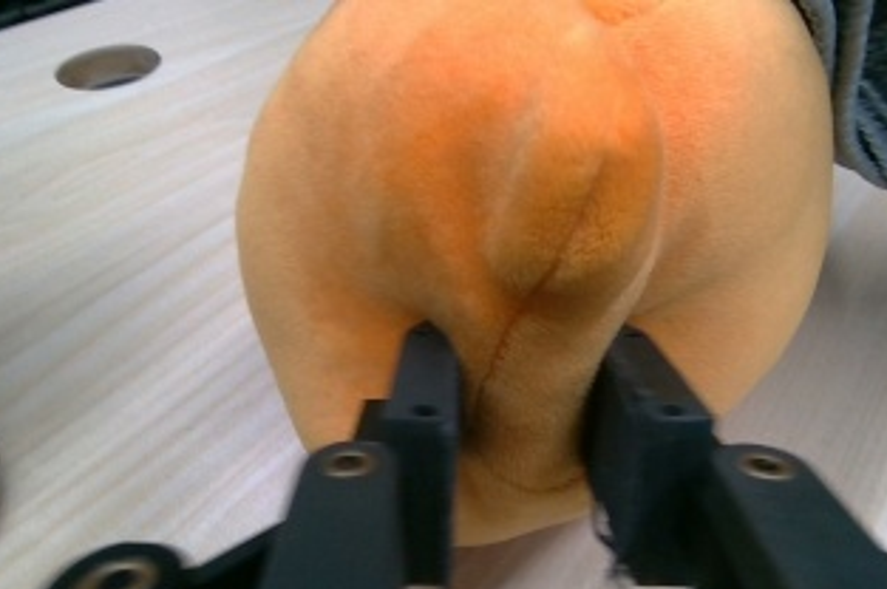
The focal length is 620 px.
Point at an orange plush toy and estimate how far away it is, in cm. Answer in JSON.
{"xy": [539, 176], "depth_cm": 7.4}
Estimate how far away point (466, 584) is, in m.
0.143
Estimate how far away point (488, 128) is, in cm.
7.8
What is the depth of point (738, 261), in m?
0.095
